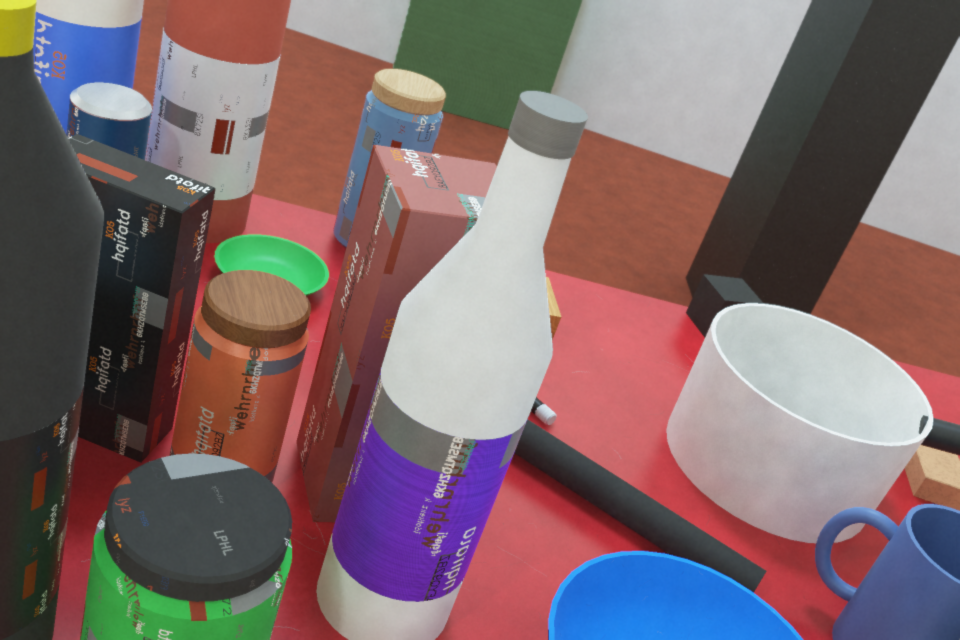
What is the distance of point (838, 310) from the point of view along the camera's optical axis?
3.260m

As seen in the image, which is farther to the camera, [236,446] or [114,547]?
[236,446]

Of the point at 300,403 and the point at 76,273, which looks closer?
the point at 76,273

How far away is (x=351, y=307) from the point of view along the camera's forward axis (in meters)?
0.589

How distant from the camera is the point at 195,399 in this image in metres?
0.580

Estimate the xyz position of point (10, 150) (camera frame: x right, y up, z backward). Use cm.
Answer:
(-15.6, 5.6, -35.2)

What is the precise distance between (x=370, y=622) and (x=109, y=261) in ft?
0.777

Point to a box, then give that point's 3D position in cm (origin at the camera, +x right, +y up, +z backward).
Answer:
(935, 476), at (36.2, -12.4, -84.0)

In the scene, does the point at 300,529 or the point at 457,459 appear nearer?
the point at 457,459

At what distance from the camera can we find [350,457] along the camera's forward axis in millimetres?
606

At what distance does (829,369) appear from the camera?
0.855 meters

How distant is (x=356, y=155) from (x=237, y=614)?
0.500 meters

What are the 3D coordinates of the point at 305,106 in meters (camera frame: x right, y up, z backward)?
(-0.559, 0.684, -3.385)

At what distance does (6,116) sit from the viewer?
0.350 meters

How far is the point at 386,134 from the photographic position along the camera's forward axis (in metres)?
0.849

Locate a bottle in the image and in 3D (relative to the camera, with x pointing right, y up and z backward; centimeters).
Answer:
[452,399], at (-1.2, -3.6, -47.7)

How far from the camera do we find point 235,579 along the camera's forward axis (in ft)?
1.444

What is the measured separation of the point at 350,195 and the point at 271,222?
3.14 inches

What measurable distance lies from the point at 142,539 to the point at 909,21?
236.3 cm
